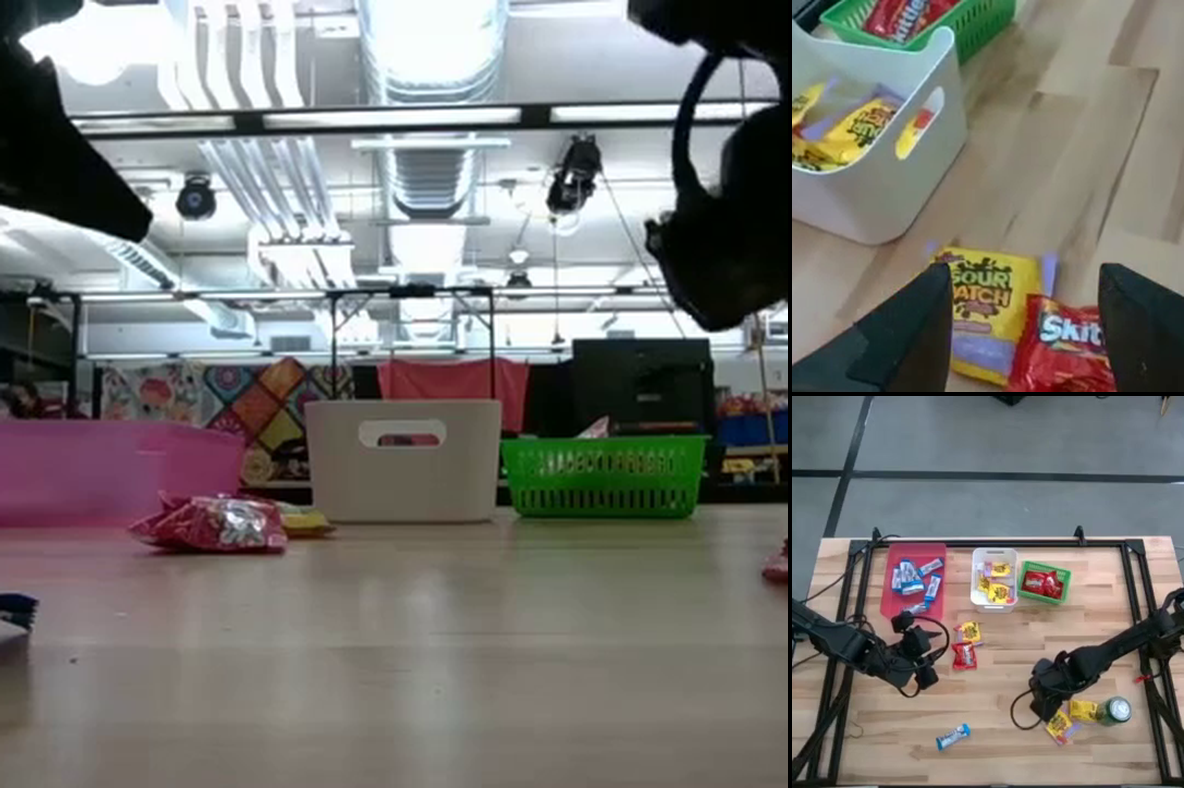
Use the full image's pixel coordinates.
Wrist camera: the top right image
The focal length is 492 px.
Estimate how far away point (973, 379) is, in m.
0.26
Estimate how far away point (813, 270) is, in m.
0.32
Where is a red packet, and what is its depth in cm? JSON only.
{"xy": [1062, 361], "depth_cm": 23.2}
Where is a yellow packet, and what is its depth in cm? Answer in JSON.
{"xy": [993, 306], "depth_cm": 26.2}
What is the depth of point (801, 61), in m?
0.41
